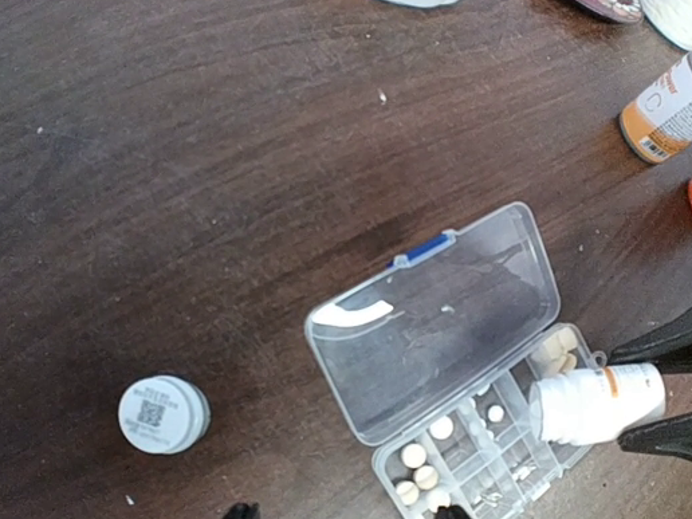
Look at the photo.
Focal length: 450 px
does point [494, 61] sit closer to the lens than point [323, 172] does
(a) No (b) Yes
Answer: (a)
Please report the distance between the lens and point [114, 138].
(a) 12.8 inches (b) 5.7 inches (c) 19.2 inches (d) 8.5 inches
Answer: (d)
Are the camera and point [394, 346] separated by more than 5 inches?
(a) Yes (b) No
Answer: (a)
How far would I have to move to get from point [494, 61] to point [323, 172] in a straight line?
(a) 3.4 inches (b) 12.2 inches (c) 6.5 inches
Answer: (c)
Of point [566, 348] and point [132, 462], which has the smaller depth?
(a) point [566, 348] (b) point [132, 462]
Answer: (b)
